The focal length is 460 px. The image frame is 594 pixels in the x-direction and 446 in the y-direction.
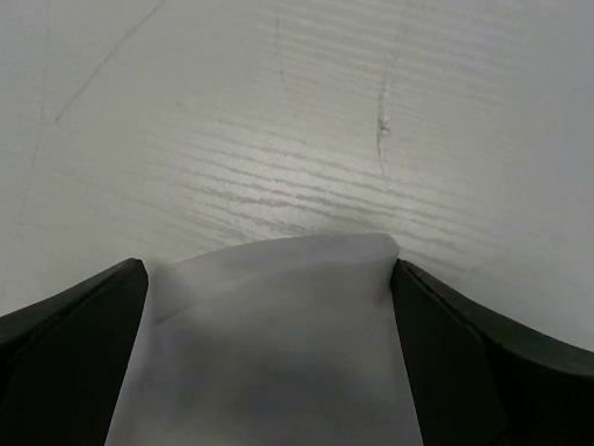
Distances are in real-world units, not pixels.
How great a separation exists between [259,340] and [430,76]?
0.352ft

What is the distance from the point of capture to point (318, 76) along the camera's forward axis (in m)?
0.160

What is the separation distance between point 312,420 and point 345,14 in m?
0.140

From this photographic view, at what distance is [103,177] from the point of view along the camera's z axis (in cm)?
16.5

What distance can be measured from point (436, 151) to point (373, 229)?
34mm

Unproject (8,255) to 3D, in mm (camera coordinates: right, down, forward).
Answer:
(-107, 12, 166)

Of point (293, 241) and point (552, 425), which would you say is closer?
point (552, 425)

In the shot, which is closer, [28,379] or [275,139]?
[28,379]

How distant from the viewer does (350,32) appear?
0.526 ft

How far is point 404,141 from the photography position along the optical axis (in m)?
0.157

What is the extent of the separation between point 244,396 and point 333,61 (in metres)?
0.119

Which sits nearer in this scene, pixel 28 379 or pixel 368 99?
pixel 28 379

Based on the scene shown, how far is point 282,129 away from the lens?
0.160 metres

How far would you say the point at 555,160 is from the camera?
152mm

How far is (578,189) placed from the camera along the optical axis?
151mm

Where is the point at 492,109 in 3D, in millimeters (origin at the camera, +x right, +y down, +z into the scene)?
(66, -38, 155)

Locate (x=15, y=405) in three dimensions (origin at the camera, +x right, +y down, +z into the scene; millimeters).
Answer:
(-49, 32, 78)

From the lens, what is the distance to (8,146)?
169 millimetres

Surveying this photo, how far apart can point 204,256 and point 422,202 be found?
0.252 feet

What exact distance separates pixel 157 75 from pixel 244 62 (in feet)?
0.106

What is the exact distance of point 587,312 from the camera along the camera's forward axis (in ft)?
0.487
